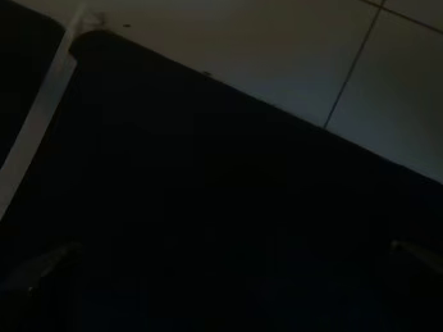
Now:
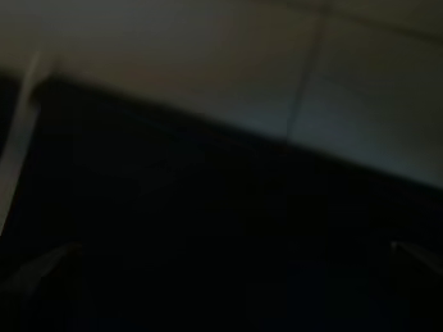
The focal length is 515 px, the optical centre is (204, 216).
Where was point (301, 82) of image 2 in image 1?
[345, 73]
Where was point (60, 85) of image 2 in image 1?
[103, 39]
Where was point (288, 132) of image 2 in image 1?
[327, 120]
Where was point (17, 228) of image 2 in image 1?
[39, 177]
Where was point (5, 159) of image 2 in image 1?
[37, 105]
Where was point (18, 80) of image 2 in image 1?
[63, 26]
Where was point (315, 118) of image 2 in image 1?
[355, 110]
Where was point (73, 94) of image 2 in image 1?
[115, 50]
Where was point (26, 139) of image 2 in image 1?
[61, 88]
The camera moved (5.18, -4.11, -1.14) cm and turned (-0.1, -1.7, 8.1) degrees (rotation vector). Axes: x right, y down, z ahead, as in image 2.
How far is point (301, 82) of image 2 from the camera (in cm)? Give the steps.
Same point in image 1: (345, 73)
Lens distortion: small
Corrected for the turn = (345, 73) rotated by (0.1, 1.7, -8.1) degrees = (340, 51)
Shift in x = 340 - 301 = 39 px
Pixels from centre = 340 - 204 = 136 px
Depth = (focal length * move right - pixels from centre * move ahead) / shift = (515 * 5.18 - 136 * (-1.14)) / 39 = (2667.7 - (-155.04)) / 39 = 2822.74 / 39 = 72.4 cm
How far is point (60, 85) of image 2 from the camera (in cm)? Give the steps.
Same point in image 1: (103, 39)
Lens distortion: small
Corrected for the turn = (103, 39) rotated by (0.1, 1.7, -8.1) degrees = (95, 54)
Shift in x = 95 - 60 = 35 px
Pixels from centre = 95 - 204 = -109 px
Depth = (focal length * move right - pixels from centre * move ahead) / shift = (515 * 5.18 - (-109) * (-1.14)) / 35 = (2667.7 - 124.26) / 35 = 2543.44 / 35 = 72.7 cm
